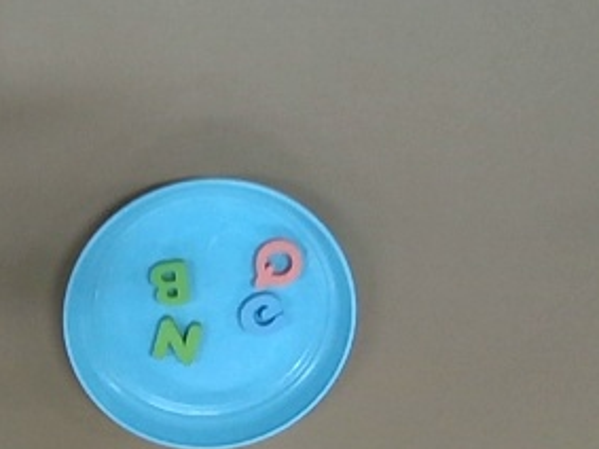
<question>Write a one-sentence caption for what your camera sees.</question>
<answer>Four colourful toy letters lie on a round dish against a plain brownish surface.</answer>
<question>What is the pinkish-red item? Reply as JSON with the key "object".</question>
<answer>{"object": "toy letter Q"}</answer>
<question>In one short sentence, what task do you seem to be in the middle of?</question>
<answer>I seem to be sorting or picking up small toy letters, though no movement is visible.</answer>
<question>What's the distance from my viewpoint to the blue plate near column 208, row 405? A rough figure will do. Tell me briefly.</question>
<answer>That's 59 cm.</answer>
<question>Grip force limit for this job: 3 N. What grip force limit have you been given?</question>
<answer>3 N</answer>
